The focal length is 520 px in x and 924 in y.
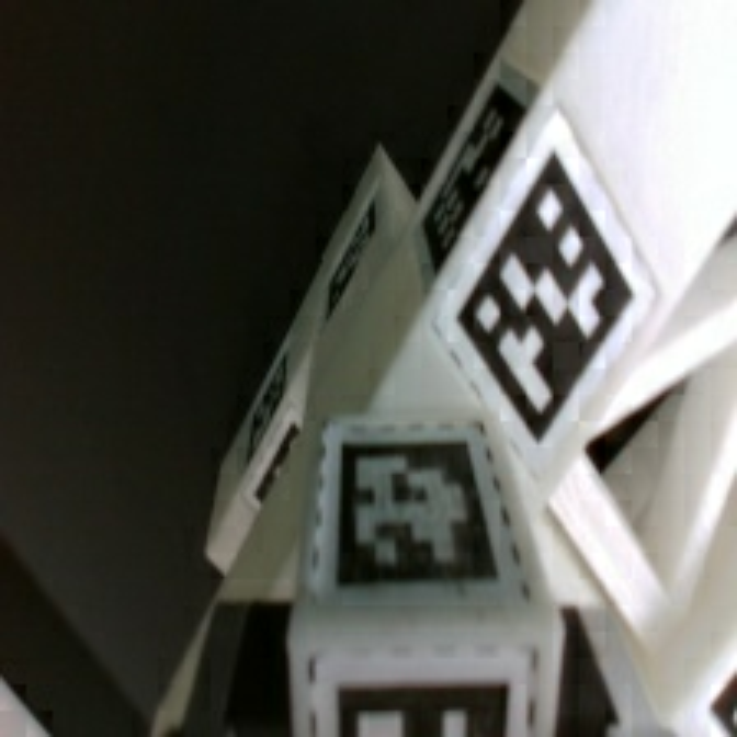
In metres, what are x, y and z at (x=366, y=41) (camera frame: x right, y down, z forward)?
(-0.002, -0.057, 0.165)

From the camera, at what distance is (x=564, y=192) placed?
3.09 inches

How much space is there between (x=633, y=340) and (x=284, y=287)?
0.123 meters

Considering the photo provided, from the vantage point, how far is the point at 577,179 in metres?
0.078

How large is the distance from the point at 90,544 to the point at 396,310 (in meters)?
0.163

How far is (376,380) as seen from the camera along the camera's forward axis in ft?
0.285

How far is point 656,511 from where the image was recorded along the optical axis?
110mm

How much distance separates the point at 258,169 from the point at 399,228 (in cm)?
6.3

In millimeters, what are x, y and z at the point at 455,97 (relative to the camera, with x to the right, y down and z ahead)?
(27, -49, 170)

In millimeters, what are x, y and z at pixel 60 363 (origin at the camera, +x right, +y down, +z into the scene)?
(-111, 0, 185)

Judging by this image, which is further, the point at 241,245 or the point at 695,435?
the point at 241,245

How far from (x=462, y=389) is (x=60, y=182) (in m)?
0.151

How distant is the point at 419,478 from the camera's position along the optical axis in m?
0.071

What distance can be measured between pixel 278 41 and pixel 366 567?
5.07 inches

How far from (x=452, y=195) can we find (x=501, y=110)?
11mm

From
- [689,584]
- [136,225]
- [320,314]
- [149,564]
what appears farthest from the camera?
[149,564]

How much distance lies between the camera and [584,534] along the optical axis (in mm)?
100

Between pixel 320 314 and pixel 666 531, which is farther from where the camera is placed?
pixel 320 314

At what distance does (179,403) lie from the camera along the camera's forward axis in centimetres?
19.0

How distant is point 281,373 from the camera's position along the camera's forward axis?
0.548 feet

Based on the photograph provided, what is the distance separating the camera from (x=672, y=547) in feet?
0.344

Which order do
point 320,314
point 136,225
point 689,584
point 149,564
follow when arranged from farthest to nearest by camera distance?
point 149,564
point 136,225
point 320,314
point 689,584

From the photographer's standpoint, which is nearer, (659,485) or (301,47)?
(659,485)
